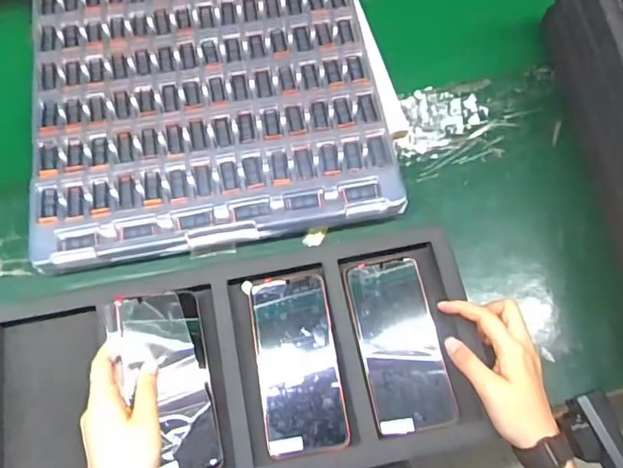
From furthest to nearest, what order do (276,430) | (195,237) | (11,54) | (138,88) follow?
(11,54)
(138,88)
(195,237)
(276,430)

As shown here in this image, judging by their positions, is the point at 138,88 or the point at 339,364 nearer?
the point at 339,364

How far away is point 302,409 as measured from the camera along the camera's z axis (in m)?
0.519

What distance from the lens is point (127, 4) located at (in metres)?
0.677

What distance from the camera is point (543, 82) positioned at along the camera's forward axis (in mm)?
686

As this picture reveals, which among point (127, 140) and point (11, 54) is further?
point (11, 54)

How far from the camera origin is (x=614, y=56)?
0.552m

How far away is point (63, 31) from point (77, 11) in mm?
34

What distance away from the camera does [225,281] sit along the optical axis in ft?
1.802

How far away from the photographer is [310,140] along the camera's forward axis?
60.2 centimetres

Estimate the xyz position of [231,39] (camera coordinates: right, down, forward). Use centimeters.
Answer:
(-9.9, -23.8, 65.5)

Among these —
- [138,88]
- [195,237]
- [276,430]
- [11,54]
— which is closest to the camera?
[276,430]

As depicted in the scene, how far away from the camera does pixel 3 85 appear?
0.777 metres

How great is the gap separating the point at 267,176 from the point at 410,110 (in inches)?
8.08

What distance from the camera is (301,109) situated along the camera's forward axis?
24.23 inches

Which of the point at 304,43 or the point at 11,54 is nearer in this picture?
the point at 304,43

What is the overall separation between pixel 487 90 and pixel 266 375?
437 millimetres

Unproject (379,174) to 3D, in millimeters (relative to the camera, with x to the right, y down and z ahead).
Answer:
(75, -65, 584)

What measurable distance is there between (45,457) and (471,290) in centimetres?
46.8

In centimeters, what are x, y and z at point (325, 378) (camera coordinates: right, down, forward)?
(1.4, 14.2, 52.6)

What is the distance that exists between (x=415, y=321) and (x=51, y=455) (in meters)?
0.385

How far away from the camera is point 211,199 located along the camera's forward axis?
22.48 inches

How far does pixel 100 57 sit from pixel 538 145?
0.543 m
